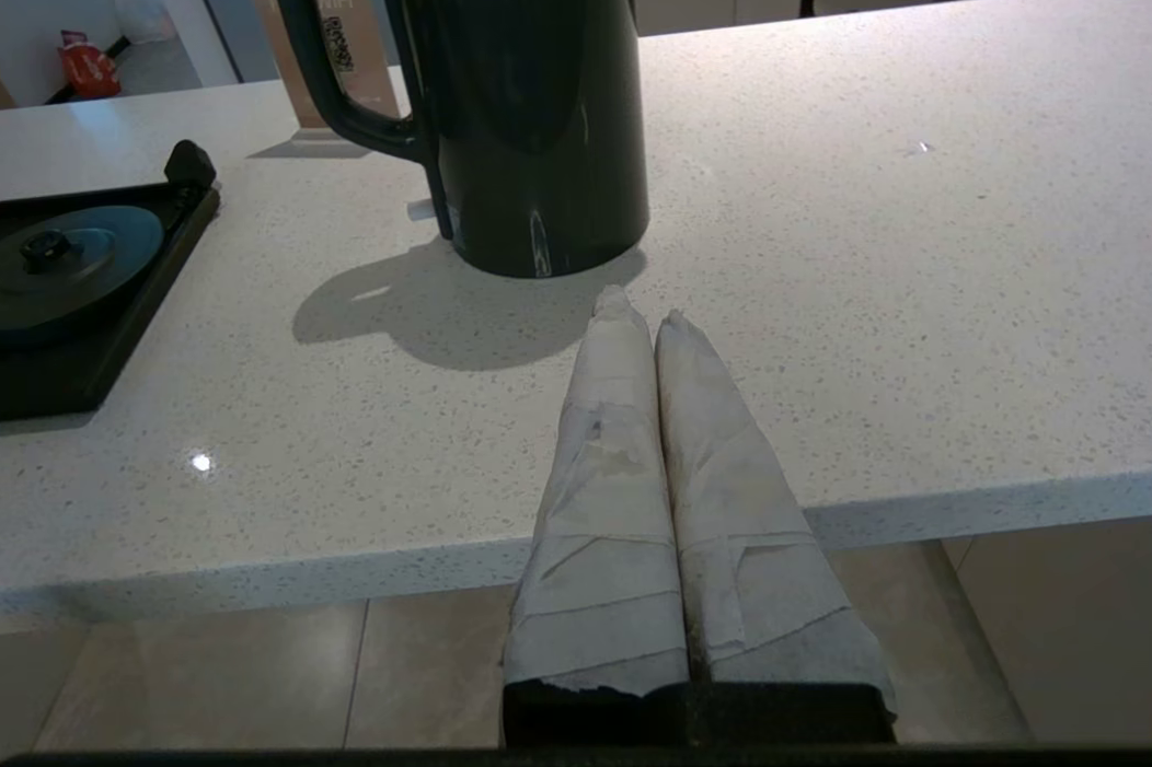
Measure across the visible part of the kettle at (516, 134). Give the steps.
True size ≈ 18.1 cm
Endpoints: (337, 134), (643, 134)
Size in pixels = 643 − 337 = 306 px
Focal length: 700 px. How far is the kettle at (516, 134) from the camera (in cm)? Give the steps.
Distance = focal length × true size / size in pixels = 700 × 18.1 / 306 = 41.4 cm
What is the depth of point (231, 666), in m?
1.154
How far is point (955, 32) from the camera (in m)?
0.659
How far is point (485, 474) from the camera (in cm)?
34.0
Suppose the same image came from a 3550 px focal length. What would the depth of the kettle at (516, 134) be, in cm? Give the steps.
Distance = focal length × true size / size in pixels = 3550 × 18.1 / 306 = 210.0 cm
